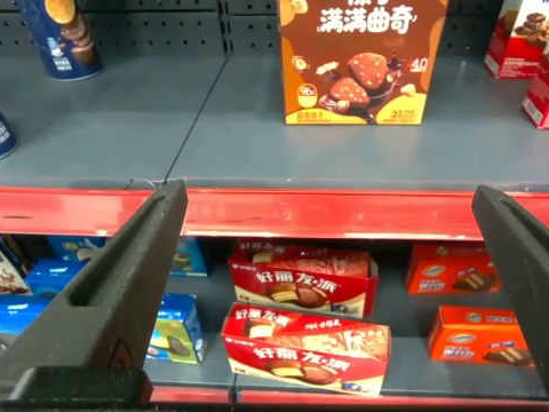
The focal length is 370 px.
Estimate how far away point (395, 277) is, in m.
0.766
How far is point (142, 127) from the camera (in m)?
0.386
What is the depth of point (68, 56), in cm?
46.1
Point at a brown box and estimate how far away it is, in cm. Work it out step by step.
Location: (359, 44)
Edge pixels: (281, 62), (434, 62)
Span in pixels = 434 - 281 = 153 px
Physical span ≈ 13.7 cm
Distance = focal length · physical span / span in pixels = 370 · 13.7 / 153 = 33.1 cm
